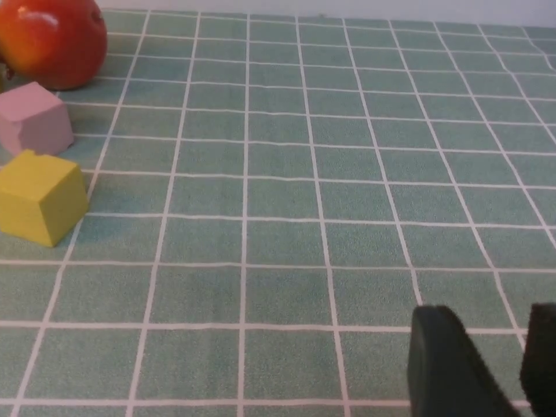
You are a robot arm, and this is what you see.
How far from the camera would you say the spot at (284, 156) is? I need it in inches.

14.5 inches

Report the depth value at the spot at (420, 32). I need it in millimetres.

532 millimetres

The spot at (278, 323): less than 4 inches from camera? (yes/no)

No

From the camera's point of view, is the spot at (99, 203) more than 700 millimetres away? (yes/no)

No

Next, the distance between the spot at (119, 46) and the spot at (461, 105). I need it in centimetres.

29.8 centimetres

